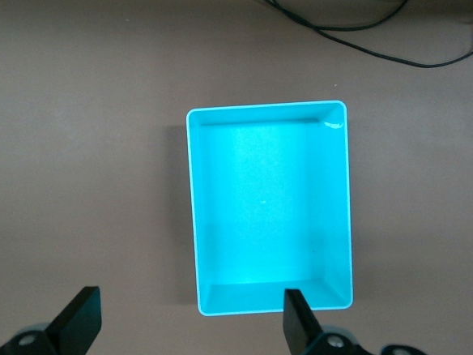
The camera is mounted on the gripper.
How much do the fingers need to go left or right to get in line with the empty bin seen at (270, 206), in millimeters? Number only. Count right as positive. 113
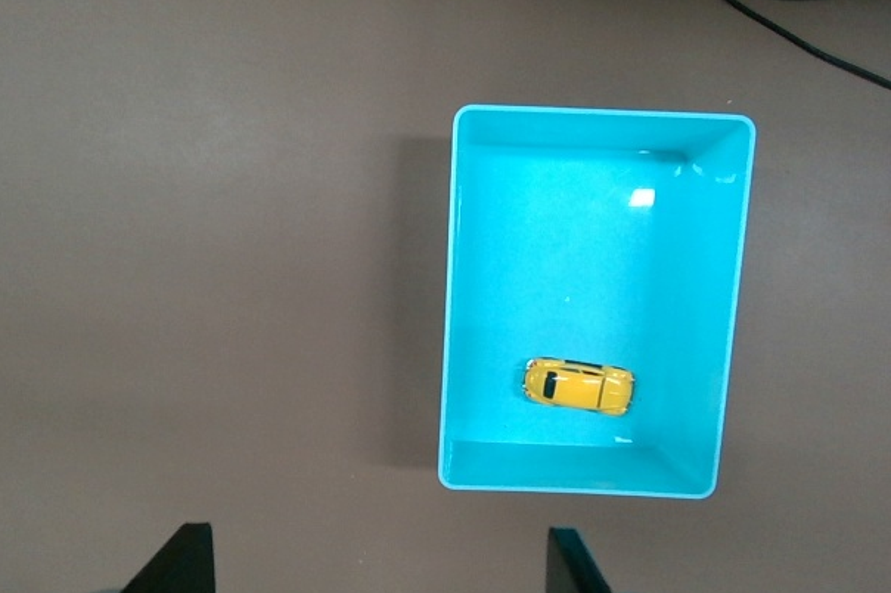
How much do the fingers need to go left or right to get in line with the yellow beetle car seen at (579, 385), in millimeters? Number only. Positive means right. 164
